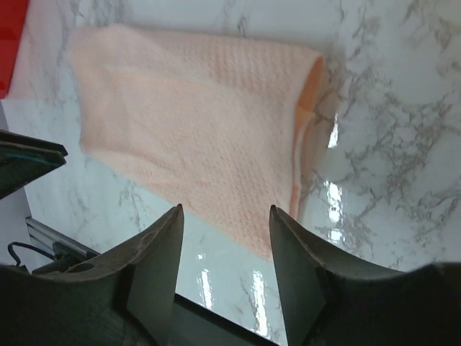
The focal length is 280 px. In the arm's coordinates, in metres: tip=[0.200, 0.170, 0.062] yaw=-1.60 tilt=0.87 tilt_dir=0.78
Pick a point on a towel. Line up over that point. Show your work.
Towel: at (202, 118)
Spot straight below the gripper: (279, 185)
Offset right in the picture ≈ -0.072 m
Offset up in the picture ≈ 0.039 m
Picture right, in the arm's axes = (cos(yaw), sin(yaw)) = (cos(-1.60), sin(-1.60)) = (-0.029, -1.000)
Picture up, in the arm's axes = (-sin(yaw), cos(yaw)) = (1.000, -0.029)
Move = offset right × picture right + offset up × picture up = -0.072 × (-0.029, -1.000) + 0.039 × (1.000, -0.029) = (0.041, 0.071) m
Target = tip + move = (0.200, 0.170) + (0.041, 0.071) = (0.241, 0.241) m
Length of the move = √(0.041² + 0.071²) = 0.082 m
Lined up before the move (within 0.02 m)? 0.082 ≥ 0.02, so no
